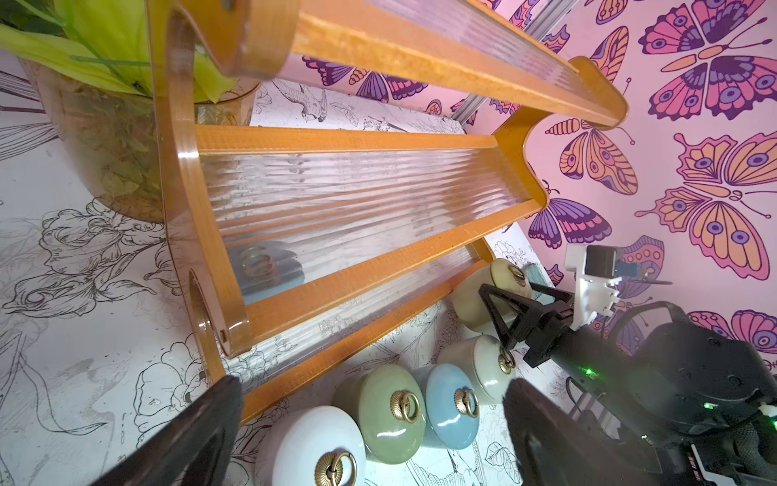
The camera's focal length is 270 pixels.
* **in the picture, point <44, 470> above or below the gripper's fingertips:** below
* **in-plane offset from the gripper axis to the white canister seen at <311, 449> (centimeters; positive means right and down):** (-4.8, +13.7)
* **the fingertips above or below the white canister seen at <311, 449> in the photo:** above
